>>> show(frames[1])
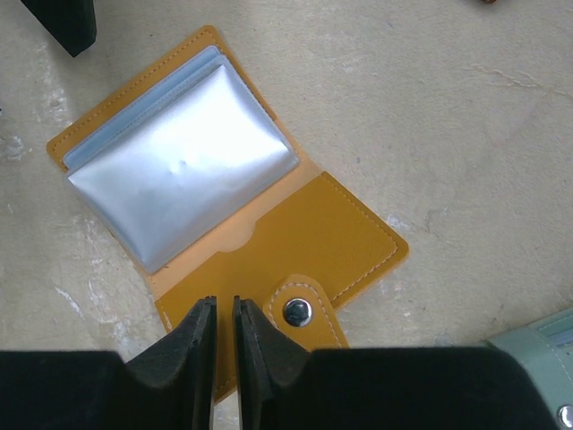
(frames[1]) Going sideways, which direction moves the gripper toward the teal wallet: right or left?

right

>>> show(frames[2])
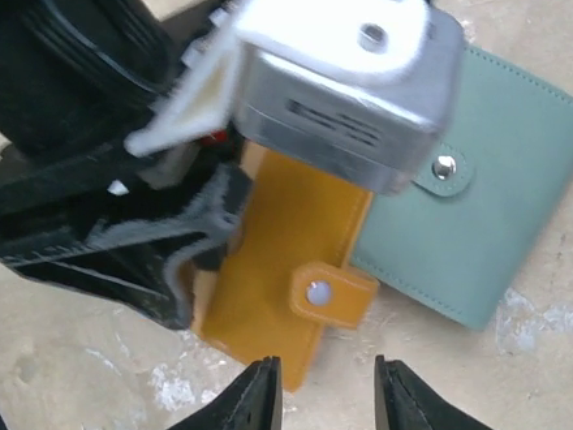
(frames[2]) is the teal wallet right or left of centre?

right

